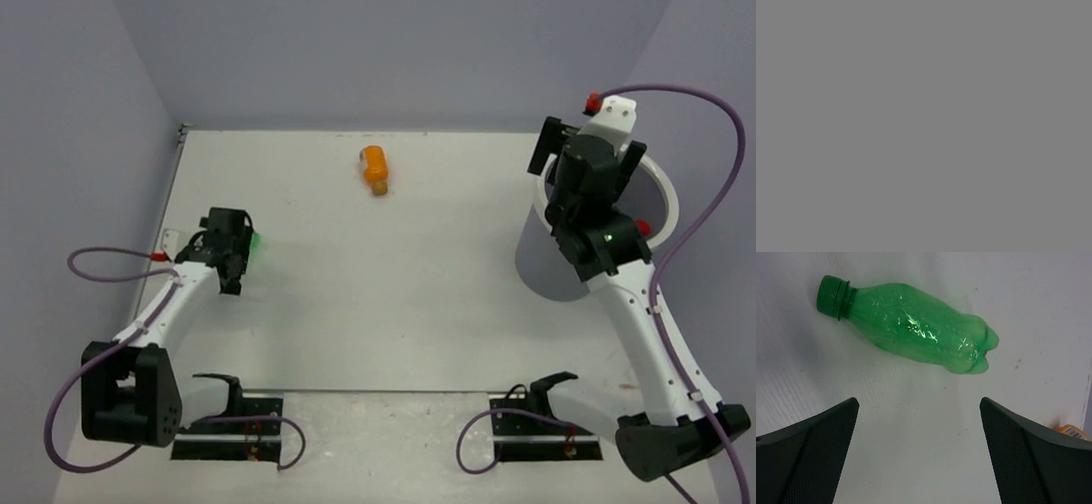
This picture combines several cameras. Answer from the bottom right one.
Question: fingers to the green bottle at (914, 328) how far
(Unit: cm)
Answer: 6.8 centimeters

